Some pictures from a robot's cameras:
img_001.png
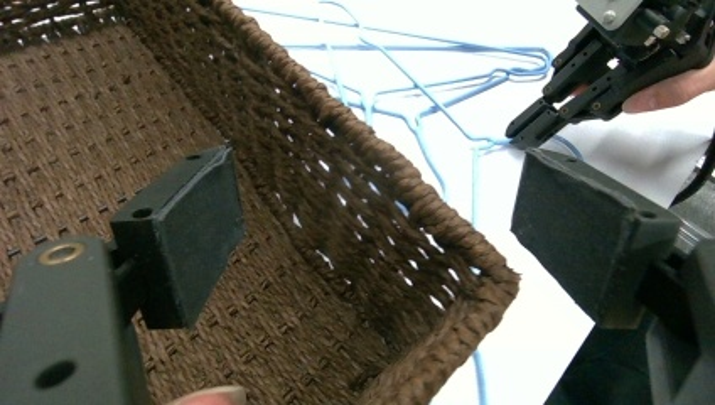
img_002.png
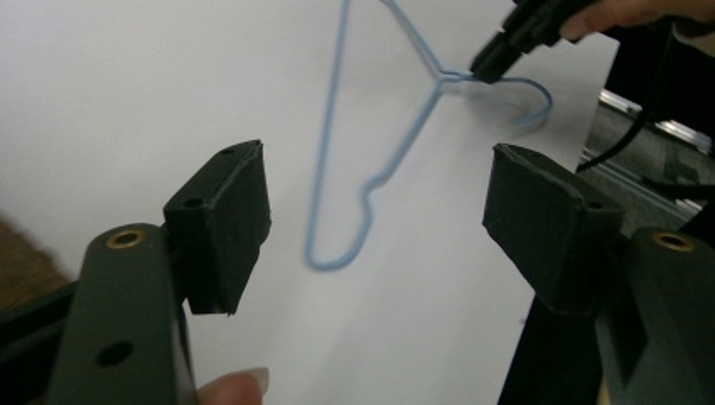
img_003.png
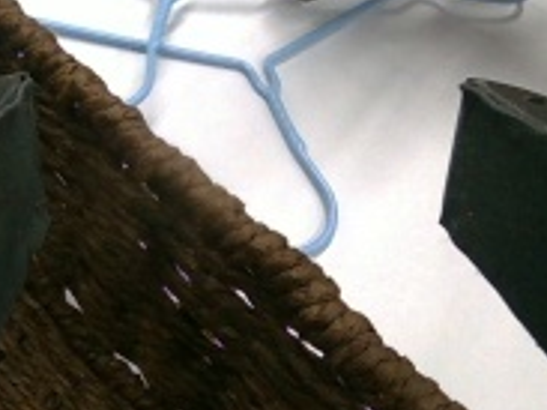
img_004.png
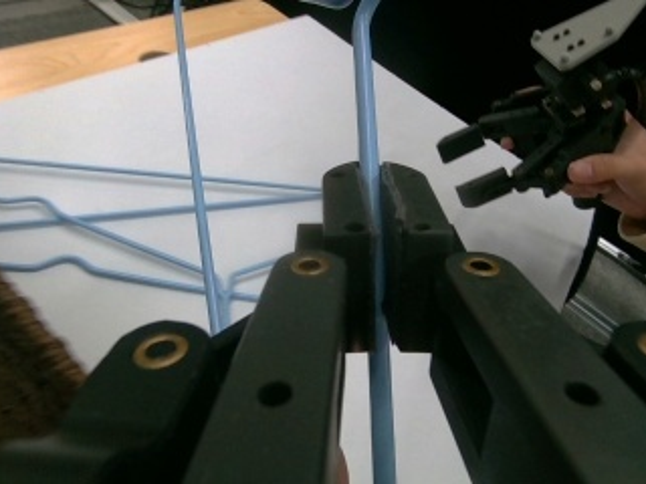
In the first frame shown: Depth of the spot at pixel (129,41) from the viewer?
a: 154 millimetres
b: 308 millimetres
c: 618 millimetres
b
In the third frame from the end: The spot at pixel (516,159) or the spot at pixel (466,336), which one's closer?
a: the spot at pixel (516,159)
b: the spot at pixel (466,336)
a
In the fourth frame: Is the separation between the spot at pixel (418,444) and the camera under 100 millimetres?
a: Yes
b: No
b
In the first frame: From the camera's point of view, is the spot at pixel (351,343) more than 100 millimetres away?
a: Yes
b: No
a
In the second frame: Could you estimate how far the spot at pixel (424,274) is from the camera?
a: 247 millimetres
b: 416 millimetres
a
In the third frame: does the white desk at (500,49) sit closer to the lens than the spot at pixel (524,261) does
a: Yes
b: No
b
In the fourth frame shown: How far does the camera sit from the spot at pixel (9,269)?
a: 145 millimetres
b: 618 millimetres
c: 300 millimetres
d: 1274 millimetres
c
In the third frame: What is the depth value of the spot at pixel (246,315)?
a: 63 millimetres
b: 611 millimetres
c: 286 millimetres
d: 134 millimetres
d
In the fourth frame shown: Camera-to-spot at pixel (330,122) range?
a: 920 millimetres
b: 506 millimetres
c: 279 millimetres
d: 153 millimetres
b
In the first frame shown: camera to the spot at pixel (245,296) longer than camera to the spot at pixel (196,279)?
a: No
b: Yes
b
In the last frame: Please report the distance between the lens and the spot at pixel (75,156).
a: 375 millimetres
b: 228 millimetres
a
